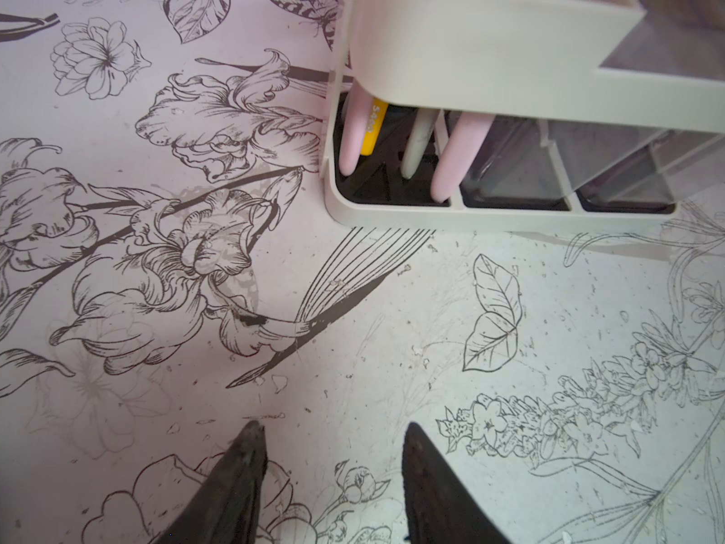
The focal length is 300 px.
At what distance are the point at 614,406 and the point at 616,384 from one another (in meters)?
0.01

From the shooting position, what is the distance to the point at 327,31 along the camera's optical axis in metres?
0.22

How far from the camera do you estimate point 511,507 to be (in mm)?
149

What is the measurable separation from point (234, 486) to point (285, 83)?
8.35 inches

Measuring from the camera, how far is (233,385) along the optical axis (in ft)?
0.45

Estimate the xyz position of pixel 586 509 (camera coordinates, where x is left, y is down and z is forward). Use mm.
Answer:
(-106, 105, 157)

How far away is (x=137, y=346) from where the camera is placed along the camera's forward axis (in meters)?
0.13

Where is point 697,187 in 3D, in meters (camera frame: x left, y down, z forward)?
(-0.186, -0.044, 0.188)

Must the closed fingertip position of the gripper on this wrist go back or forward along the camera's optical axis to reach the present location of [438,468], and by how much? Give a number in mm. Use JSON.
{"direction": "back", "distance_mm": 21}

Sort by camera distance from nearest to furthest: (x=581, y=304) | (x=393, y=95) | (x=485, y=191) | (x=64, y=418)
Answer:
(x=393, y=95) < (x=64, y=418) < (x=485, y=191) < (x=581, y=304)

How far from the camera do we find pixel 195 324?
0.14 metres

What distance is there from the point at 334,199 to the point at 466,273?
0.285 feet

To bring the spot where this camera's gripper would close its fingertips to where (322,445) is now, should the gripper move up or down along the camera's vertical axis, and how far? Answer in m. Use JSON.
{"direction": "down", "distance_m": 0.025}

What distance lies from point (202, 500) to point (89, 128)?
0.20 meters

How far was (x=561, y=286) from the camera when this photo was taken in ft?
0.64

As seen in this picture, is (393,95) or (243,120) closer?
(393,95)

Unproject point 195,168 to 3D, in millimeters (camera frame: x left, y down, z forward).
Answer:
(96, -55, 166)

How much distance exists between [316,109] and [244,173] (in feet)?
0.22

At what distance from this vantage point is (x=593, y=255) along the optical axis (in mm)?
209

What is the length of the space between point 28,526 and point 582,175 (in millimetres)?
280

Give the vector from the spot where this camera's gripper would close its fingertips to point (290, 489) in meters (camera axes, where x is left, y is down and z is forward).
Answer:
(0.023, 0.038, 0.034)

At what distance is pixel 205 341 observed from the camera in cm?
13.9

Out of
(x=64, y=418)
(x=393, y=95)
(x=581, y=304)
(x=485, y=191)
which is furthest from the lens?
(x=581, y=304)

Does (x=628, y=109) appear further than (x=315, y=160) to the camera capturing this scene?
No

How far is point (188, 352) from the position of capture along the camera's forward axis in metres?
0.14

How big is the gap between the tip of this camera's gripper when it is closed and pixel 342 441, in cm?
5.1
